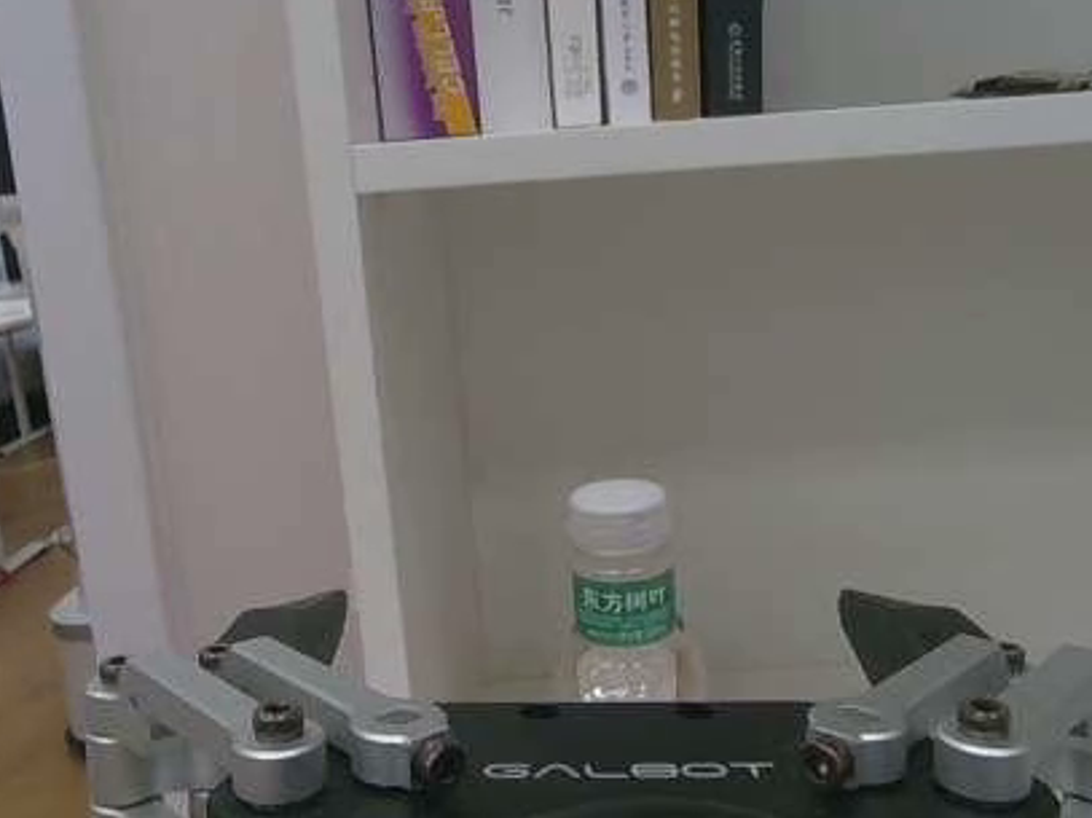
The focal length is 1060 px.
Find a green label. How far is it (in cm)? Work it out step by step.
Position in the image: (618, 615)
Opposite edges: (575, 612), (674, 606)
Size in pixels = sqrt((674 - 575)**2 + (612 - 606)**2) = 99 px
Actual size ~ 3.9 cm
Depth = focal length * actual size / size in pixels = 1060 * 3.9 / 99 = 41.8 cm
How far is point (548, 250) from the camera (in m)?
0.638
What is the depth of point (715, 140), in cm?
38.8
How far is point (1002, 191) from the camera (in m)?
0.618
